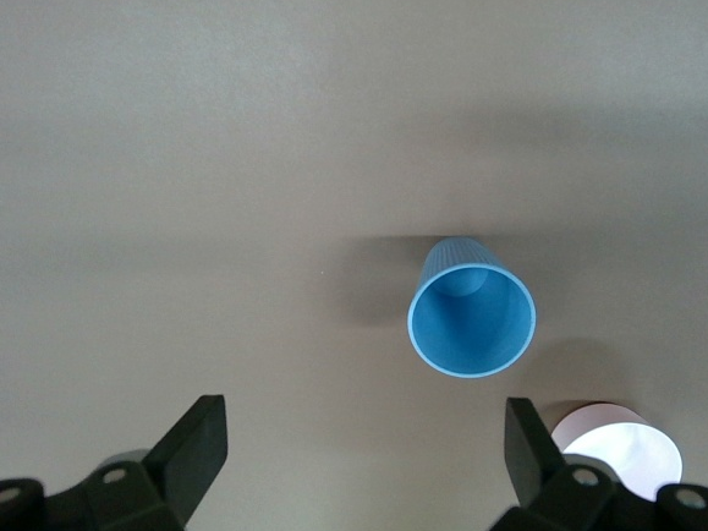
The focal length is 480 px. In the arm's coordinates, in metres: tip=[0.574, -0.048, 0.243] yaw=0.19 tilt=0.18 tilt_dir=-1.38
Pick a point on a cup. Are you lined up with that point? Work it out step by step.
Cup: pixel (471, 315)
Going straight down, the gripper lands at: (382, 241)
Offset right in the picture ~ 0.071 m
Offset up in the picture ~ -0.051 m
Picture right, in the arm's axes = (cos(yaw), sin(yaw)) = (cos(0.19), sin(0.19)) = (0.982, 0.189)
Picture up, in the arm's axes = (-sin(yaw), cos(yaw)) = (-0.189, 0.982)
Move = offset right * picture right + offset up * picture up = 0.071 * (0.982, 0.189) + (-0.051) * (-0.189, 0.982) = (0.079, -0.037) m
Goal = tip + move = (0.574, -0.048) + (0.079, -0.037) = (0.653, -0.085) m
Length of the move = sqrt(0.079**2 + (-0.037)**2) = 0.087 m
Lined up (within 0.02 m)? 0.087 >= 0.02, so no
